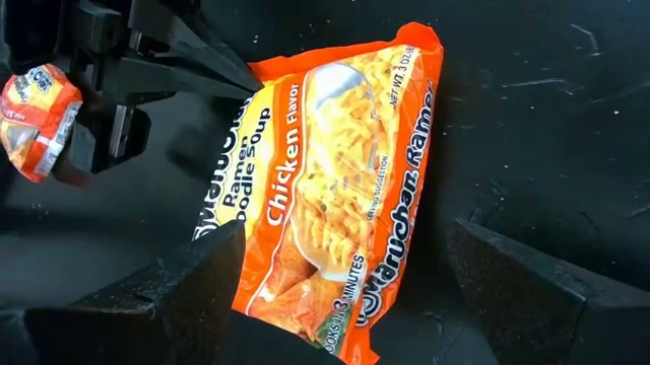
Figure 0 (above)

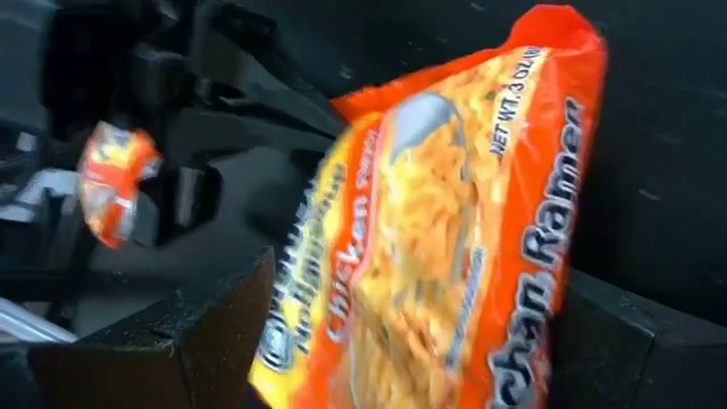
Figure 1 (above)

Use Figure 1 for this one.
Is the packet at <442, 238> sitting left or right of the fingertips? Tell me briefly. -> right
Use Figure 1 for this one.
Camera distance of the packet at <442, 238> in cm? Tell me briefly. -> 9.5 cm, roughly.
